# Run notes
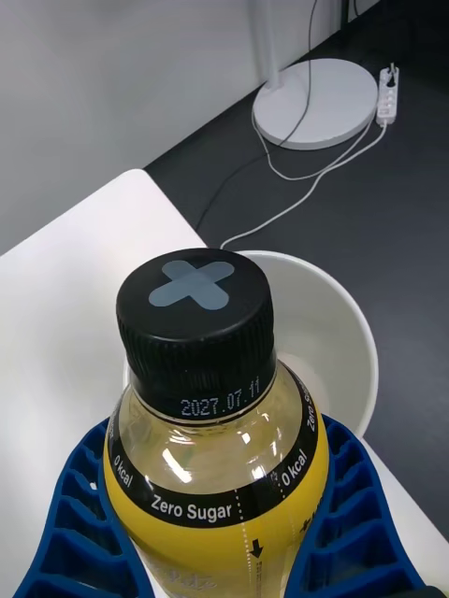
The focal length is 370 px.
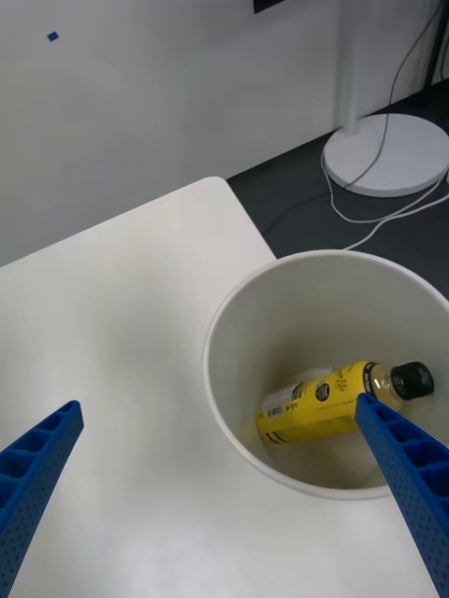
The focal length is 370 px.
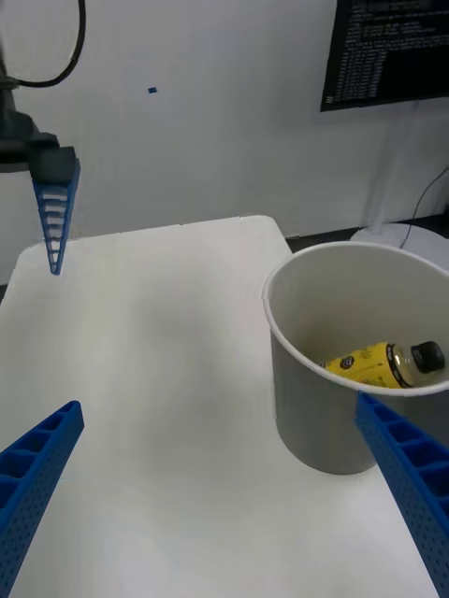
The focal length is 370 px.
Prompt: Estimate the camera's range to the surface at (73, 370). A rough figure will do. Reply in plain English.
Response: It's about 2 feet away.

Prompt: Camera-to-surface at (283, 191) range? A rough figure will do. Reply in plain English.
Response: About 6 feet.

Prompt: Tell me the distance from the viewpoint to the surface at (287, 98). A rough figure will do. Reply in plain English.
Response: Roughly 5 feet from the viewpoint.

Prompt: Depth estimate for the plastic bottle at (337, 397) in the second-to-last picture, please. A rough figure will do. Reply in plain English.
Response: I'd estimate 1 foot.

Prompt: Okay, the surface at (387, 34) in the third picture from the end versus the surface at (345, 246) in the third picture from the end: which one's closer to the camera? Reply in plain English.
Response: Looks like the surface at (345, 246) in the third picture from the end.

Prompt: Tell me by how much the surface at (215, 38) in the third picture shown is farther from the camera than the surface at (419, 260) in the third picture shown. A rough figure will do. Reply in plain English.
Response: I'd say 3 feet.

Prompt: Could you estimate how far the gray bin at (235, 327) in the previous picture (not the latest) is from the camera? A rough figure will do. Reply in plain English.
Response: Its depth is about 1 foot.

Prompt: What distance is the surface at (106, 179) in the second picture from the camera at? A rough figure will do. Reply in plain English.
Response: Roughly 5 feet.

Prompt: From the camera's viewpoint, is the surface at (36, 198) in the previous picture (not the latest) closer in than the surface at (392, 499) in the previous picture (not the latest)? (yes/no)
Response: No

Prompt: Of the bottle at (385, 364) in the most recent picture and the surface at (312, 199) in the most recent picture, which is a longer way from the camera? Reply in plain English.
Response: The surface at (312, 199) in the most recent picture is the more distant one.

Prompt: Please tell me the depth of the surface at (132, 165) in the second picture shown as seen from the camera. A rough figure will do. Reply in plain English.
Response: I'd estimate 5 feet.

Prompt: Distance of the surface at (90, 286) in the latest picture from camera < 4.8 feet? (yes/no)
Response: Yes

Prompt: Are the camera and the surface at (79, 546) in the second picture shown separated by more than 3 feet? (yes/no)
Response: No

